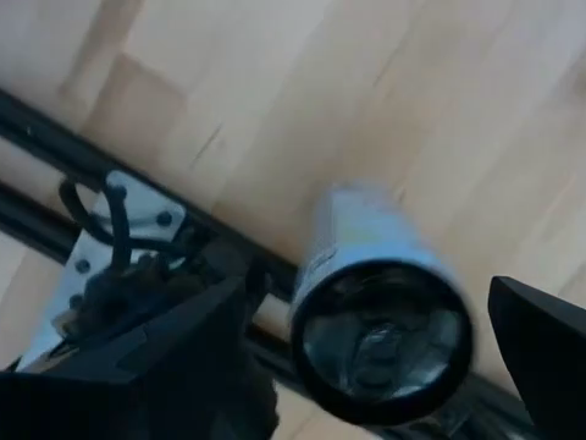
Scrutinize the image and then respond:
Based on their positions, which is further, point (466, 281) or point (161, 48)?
point (466, 281)

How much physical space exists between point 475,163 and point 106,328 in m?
0.223

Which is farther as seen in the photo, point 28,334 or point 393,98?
point 28,334

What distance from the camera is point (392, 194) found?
0.255 metres

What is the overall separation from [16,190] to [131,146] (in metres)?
0.075

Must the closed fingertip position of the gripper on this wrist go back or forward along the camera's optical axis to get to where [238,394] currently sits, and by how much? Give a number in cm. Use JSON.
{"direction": "forward", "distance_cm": 3.4}

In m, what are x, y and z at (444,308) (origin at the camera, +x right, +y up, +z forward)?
(0.044, -0.025, 0.110)

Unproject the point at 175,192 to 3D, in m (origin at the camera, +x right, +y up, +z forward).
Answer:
(-0.075, 0.018, 0.263)

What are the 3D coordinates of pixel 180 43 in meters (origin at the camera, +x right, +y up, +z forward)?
(-0.066, 0.105, 0.241)

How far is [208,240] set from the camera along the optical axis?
0.248 metres

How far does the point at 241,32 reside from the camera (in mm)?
237

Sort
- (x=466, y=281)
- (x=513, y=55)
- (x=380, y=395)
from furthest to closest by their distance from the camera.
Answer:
(x=466, y=281)
(x=513, y=55)
(x=380, y=395)

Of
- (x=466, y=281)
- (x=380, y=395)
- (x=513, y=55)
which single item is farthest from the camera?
(x=466, y=281)

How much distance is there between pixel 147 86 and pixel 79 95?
42mm

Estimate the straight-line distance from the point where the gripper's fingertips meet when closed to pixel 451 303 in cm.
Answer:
2.6

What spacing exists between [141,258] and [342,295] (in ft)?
0.509

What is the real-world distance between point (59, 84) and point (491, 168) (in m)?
0.274

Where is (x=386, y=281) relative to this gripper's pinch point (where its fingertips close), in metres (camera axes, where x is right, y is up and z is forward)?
(0.007, 0.003, 0.002)

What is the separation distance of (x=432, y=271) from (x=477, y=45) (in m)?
0.185

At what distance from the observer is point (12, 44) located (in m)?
0.248

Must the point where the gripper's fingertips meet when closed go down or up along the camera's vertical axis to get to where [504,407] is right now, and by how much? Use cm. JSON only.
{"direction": "down", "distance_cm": 11.7}

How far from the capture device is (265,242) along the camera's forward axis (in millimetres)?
269

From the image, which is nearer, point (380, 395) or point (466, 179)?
point (380, 395)

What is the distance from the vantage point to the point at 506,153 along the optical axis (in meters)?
0.243

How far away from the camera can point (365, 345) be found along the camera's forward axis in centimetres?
11.5

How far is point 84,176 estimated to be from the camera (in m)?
0.245

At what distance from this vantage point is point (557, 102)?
233 mm
